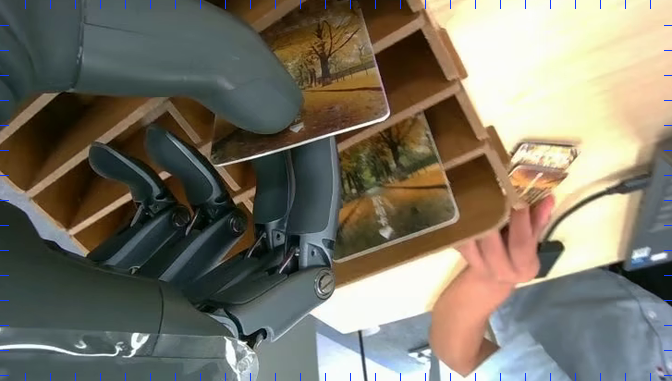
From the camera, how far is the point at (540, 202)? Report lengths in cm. 34.3
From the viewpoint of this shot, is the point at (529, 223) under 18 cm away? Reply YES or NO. NO.
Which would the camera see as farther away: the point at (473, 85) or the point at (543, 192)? point at (543, 192)
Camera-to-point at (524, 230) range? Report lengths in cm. 34.0
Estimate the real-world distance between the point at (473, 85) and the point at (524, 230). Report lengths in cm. 15.3
